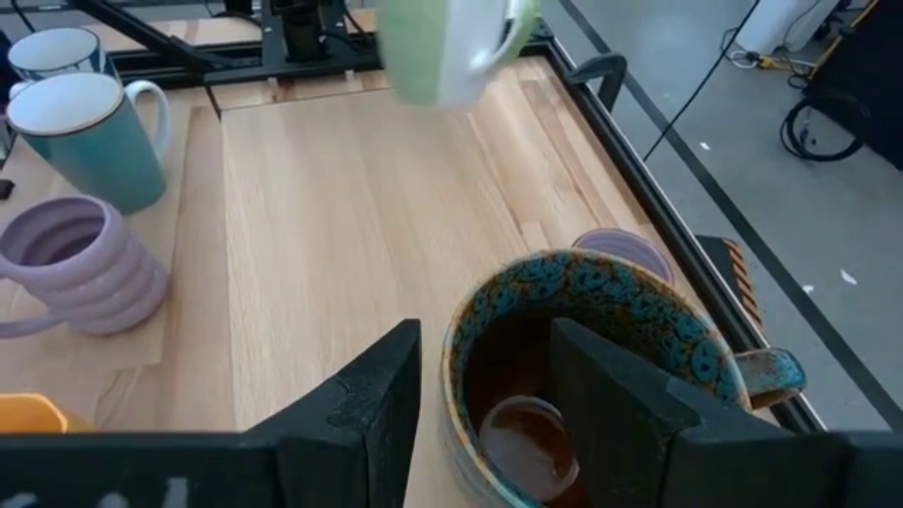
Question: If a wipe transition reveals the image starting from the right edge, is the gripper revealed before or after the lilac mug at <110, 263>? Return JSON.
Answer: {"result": "before"}

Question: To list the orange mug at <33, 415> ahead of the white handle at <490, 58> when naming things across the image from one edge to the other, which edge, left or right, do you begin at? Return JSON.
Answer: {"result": "left"}

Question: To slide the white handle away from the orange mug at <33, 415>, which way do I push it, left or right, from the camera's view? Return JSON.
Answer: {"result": "right"}

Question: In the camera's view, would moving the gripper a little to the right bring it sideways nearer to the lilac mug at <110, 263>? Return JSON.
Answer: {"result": "no"}

